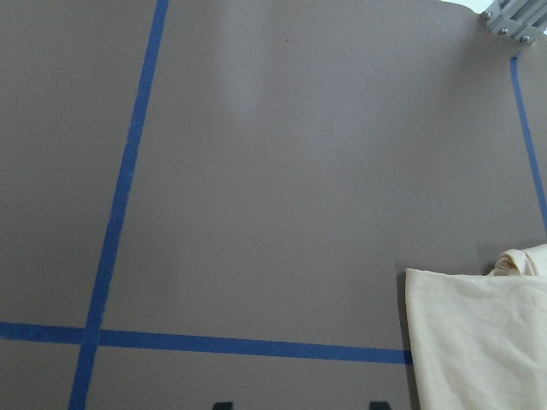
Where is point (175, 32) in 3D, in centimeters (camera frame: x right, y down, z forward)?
(-8.8, -15.7, 35.7)

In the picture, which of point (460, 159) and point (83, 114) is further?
point (460, 159)

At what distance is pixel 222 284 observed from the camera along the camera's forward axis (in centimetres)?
28.7

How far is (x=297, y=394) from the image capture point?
27.3 cm

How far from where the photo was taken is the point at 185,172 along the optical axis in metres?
0.312

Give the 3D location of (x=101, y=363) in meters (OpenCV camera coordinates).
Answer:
(-0.108, 0.098, 0.249)

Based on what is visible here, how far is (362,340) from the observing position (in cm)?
30.0

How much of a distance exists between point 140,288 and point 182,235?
47 mm

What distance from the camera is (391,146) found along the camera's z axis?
0.377 metres

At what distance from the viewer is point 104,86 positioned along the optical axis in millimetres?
319

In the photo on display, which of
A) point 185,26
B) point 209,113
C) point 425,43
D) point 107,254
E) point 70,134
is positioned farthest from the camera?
point 425,43

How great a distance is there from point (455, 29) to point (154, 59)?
353 millimetres

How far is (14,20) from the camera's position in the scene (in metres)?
0.319

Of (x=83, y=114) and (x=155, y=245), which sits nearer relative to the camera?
(x=155, y=245)

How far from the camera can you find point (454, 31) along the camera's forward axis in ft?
1.533

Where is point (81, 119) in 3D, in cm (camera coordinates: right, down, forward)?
(-14.7, -6.8, 30.4)

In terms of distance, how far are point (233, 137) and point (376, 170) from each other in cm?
13.2

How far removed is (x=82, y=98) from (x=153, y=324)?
0.600 ft

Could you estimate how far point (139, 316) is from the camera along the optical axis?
0.868 ft

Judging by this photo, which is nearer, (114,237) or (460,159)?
(114,237)

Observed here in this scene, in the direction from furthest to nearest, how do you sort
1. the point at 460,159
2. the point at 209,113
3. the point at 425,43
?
the point at 425,43 → the point at 460,159 → the point at 209,113

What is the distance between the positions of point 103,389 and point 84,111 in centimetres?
20.2

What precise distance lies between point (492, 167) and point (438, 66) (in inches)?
5.02
